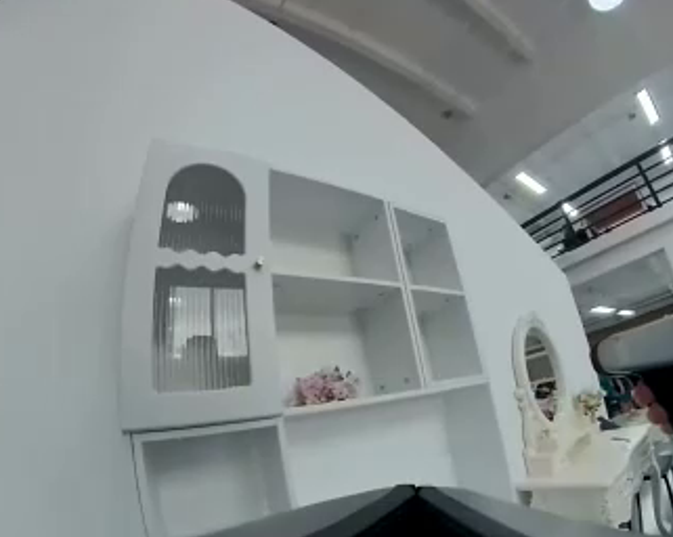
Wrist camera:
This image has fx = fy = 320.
Work out whether point (x=300, y=129) or point (x=191, y=393) is the more distant one.
Point (x=300, y=129) is deeper.
In this picture, how far from the camera is point (x=225, y=290) in m?
Looks like 0.655 metres.
How much farther from the viewer is point (x=667, y=112) than point (x=242, y=401) in m?
3.079 metres behind.
What is the distance between point (x=225, y=290) and point (x=300, y=74), measured point to point in m?
Roughly 1.349 metres.
Is point (x=300, y=74) nearer than 1.1 metres to the camera or not? (yes/no)
No.
Please report the distance between the lens and point (x=619, y=500). I need it in m.
I'd say 0.688 metres.
